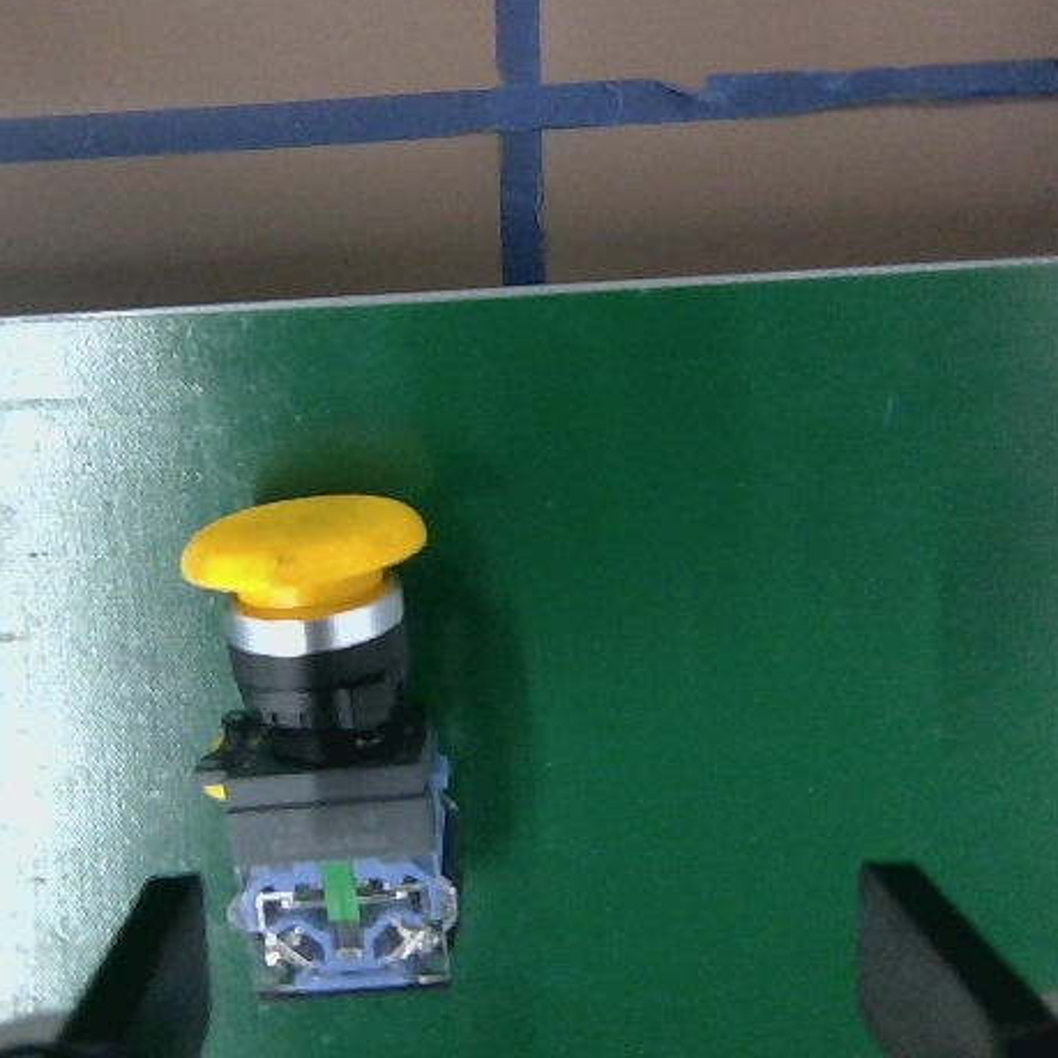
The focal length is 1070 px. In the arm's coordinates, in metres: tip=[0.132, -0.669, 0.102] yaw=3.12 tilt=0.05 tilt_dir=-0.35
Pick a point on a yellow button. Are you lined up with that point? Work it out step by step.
Yellow button: pixel (305, 556)
Where the gripper would land: (518, 794)
Gap right in the picture ≈ -0.034 m
Gap up in the picture ≈ 0.049 m
Picture right, in the arm's axes = (cos(yaw), sin(yaw)) = (cos(3.12), sin(3.12)) = (-1.000, 0.022)
Picture up, in the arm's axes = (-sin(yaw), cos(yaw)) = (-0.022, -1.000)
Move = gap right * picture right + gap up * picture up = -0.034 * (-1.000, 0.022) + 0.049 * (-0.022, -1.000) = (0.033, -0.050) m
Goal = tip + move = (0.132, -0.669) + (0.033, -0.050) = (0.165, -0.719) m
Distance to move = sqrt(0.033^2 + (-0.050)^2) = 0.060 m
Lined up (within 0.02 m)? 0.060 >= 0.02, so no
